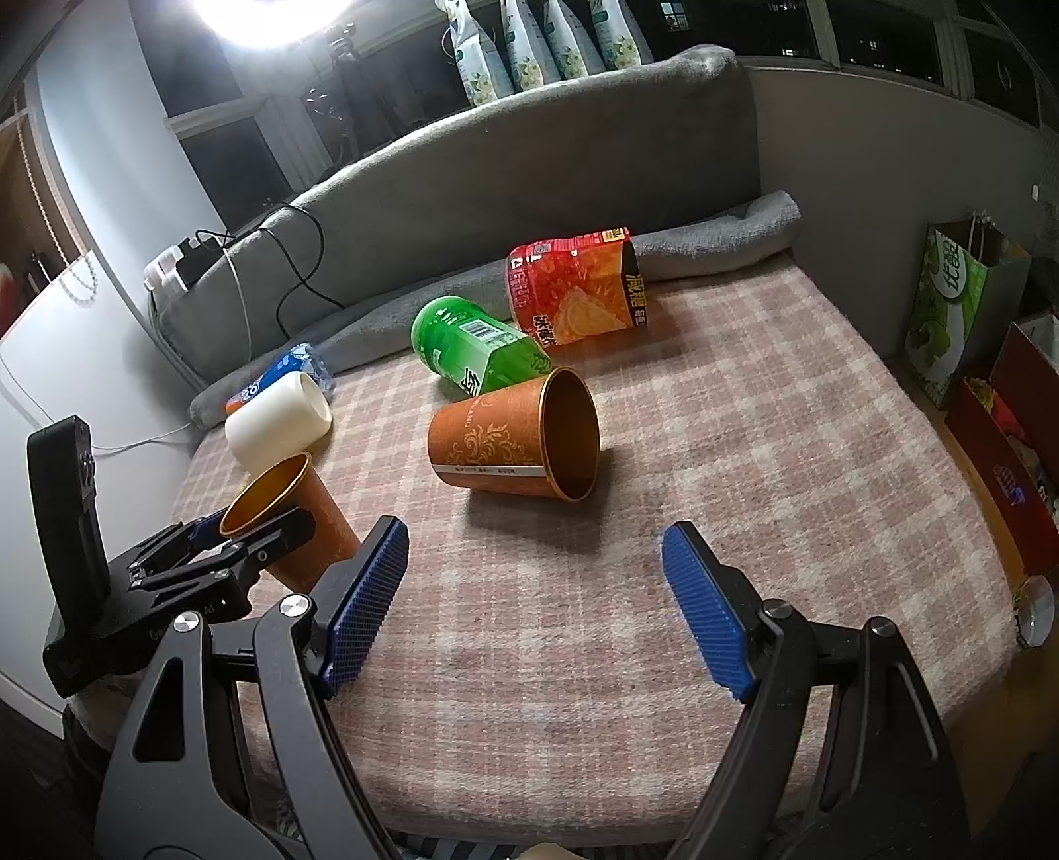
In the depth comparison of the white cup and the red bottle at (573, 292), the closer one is the red bottle.
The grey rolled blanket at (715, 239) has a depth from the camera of 30.7 cm.
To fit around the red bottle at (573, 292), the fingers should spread 9.4 cm.
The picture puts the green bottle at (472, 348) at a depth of 26.8 cm.
